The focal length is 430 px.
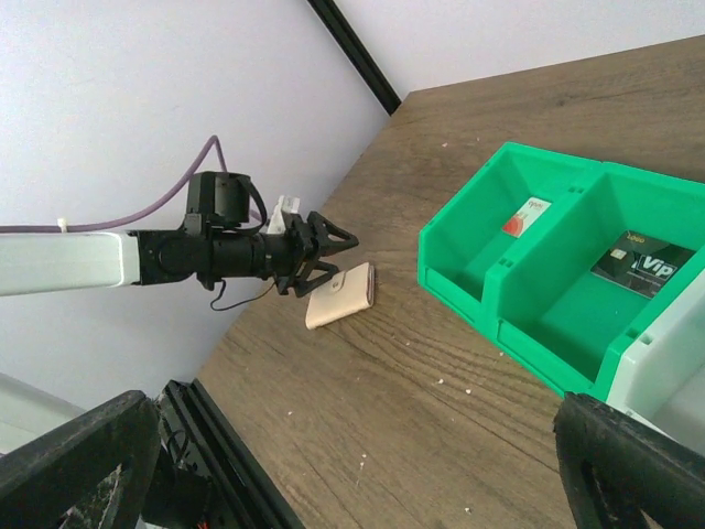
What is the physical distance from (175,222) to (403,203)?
399 millimetres

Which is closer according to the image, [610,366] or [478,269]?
[610,366]

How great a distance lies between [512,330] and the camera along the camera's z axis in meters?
0.367

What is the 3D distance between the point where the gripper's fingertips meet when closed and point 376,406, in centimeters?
39.3

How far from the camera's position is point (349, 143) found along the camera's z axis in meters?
0.928

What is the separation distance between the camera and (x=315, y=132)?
0.877 m

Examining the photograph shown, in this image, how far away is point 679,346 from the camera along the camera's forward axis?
27.7 centimetres

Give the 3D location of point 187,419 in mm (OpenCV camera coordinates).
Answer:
(-256, 244, 672)

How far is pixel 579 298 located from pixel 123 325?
698 millimetres

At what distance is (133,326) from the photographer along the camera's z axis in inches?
29.41

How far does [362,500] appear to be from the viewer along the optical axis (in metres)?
0.411

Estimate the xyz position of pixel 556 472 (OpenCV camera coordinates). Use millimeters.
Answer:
(158, 158, 325)

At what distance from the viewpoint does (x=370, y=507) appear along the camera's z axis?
40.1cm

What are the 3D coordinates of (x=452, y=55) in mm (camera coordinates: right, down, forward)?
(181, -372, 760)

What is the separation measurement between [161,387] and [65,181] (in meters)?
0.392

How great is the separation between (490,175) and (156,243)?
365mm

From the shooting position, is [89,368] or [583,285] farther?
[89,368]

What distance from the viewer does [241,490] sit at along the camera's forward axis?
517 millimetres

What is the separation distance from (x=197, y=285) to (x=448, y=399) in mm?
543

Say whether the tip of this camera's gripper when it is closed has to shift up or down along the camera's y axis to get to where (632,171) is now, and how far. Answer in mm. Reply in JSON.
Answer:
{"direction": "up", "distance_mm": 111}

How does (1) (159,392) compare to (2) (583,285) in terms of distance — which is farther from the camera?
(1) (159,392)

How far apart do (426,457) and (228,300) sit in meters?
0.550

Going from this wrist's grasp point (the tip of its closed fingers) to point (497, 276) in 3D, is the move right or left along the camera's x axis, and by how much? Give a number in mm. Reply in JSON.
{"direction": "right", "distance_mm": 125}

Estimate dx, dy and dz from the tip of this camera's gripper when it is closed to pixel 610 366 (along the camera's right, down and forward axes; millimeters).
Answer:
(170, 33, 185)

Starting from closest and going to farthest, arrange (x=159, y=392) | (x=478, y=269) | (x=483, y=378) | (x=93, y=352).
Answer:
(x=483, y=378) → (x=478, y=269) → (x=93, y=352) → (x=159, y=392)

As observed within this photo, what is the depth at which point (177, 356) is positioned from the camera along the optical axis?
79.9cm

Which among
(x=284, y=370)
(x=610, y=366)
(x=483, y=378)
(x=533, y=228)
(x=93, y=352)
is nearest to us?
(x=610, y=366)
